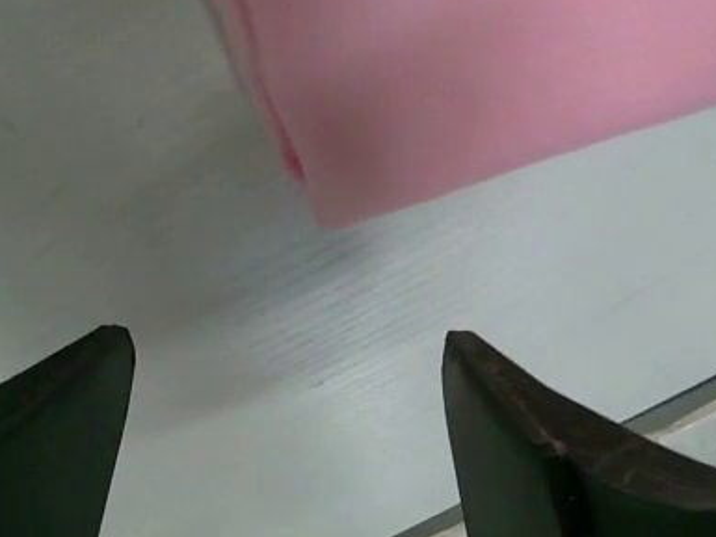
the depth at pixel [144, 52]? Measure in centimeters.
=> It's 12.7 cm away.
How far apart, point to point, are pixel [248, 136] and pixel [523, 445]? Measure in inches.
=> That's roughly 3.3 in.
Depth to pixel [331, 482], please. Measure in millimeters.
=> It's 266 mm away.
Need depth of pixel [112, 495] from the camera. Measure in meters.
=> Looks like 0.223 m.
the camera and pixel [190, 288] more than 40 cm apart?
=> No.
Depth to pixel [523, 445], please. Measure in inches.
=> Somewhere near 3.7 in.
